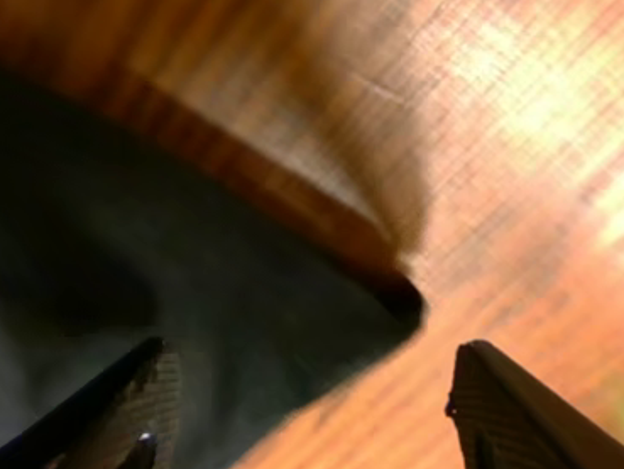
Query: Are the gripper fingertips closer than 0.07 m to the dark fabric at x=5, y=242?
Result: yes
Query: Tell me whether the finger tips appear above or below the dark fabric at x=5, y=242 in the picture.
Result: below
